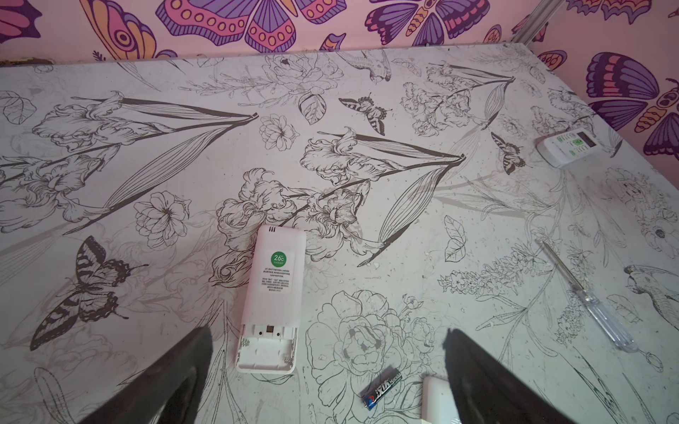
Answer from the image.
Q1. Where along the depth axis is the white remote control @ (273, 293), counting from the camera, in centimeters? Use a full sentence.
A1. In camera coordinates, the white remote control @ (273, 293) has a depth of 23.0 centimeters.

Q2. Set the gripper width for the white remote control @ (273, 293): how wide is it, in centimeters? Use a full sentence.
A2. Measured across, the white remote control @ (273, 293) comes to 5.2 centimeters.

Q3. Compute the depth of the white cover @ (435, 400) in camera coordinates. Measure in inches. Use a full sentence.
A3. The depth of the white cover @ (435, 400) is 8.8 inches.

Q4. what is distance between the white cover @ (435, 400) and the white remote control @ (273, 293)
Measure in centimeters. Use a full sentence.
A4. The direct distance between the white cover @ (435, 400) and the white remote control @ (273, 293) works out to 17.8 centimeters.

